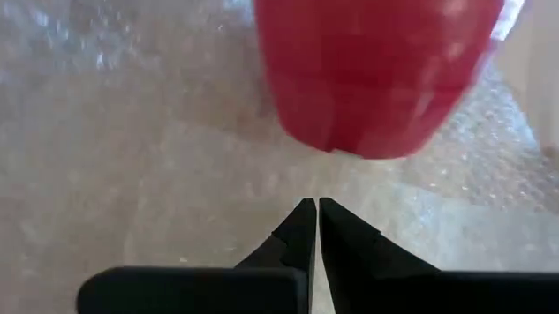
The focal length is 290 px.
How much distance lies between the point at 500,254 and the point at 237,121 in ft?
0.561

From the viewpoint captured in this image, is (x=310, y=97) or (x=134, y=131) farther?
(x=134, y=131)

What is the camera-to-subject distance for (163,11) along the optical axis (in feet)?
0.425

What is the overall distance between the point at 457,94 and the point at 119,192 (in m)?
0.123

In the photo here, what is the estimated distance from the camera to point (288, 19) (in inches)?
3.18

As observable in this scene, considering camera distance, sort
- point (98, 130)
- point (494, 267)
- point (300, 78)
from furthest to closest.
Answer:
point (494, 267), point (98, 130), point (300, 78)

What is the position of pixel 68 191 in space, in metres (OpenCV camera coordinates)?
(-0.076, 0.013, 0.102)

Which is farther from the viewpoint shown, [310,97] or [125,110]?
[125,110]

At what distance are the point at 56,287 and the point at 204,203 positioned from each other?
0.055 m

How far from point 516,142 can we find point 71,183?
0.257m

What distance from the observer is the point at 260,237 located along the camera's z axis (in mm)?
121

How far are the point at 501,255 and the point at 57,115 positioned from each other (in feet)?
0.770

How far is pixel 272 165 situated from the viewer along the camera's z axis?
13.1 cm

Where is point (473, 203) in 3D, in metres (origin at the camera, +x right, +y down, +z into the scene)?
(0.116, 0.028, 0.168)

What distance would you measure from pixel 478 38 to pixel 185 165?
0.355ft

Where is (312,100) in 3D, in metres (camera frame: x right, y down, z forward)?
(0.010, -0.018, 0.090)

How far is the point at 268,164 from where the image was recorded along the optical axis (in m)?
0.130

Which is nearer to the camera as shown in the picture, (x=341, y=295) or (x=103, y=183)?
(x=341, y=295)

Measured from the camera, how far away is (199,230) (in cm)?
11.4

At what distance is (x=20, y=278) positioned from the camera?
0.092 metres

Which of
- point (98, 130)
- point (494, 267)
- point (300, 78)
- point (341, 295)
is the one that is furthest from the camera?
point (494, 267)

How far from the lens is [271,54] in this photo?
0.090 m

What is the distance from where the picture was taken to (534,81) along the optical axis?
219 mm
